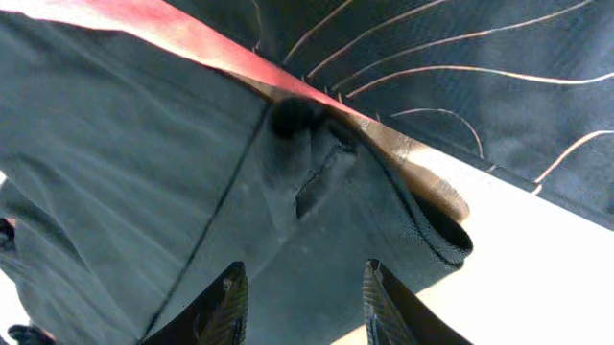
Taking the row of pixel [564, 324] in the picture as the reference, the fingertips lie above it.
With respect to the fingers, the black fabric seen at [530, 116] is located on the right.
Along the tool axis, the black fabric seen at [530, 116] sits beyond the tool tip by 2 centimetres.
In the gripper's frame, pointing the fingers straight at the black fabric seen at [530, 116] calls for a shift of 7 centimetres to the right and 5 centimetres up.
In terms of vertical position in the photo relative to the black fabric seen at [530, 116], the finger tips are further down.
